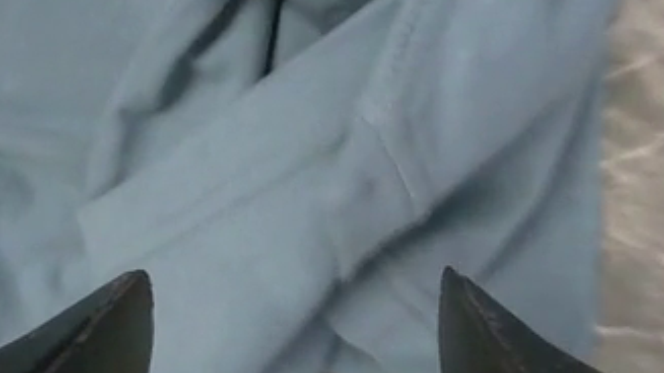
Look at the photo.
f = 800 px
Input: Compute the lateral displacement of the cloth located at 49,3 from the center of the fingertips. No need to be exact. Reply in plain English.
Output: Close to 9cm left.
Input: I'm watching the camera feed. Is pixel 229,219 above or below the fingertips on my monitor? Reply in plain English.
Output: In the image, pixel 229,219 is above the fingertips.
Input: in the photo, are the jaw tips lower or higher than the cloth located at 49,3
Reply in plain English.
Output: In the photo, the jaw tips appear lower than the cloth located at 49,3.
